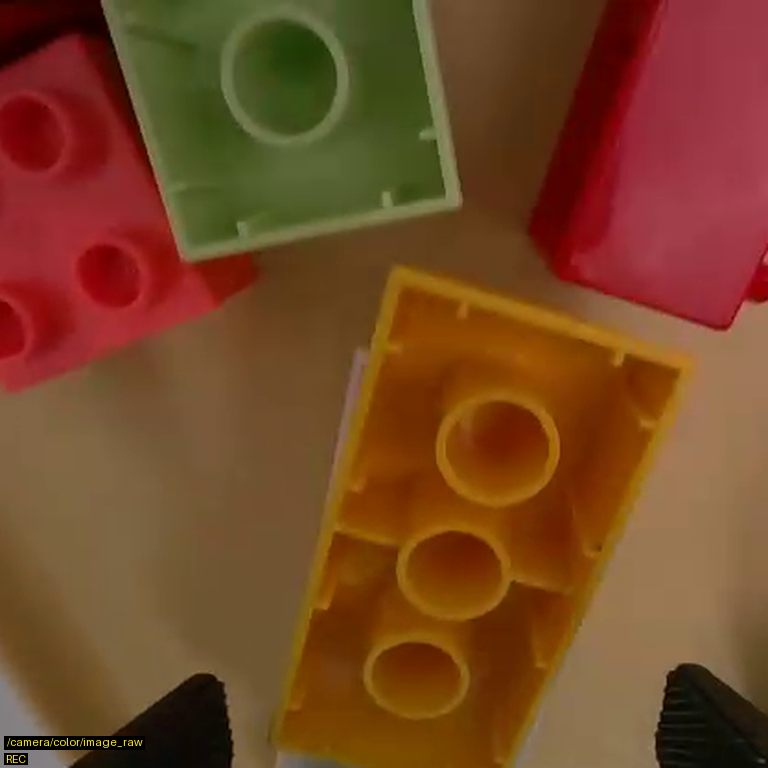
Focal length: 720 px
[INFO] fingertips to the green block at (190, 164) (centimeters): 7.4
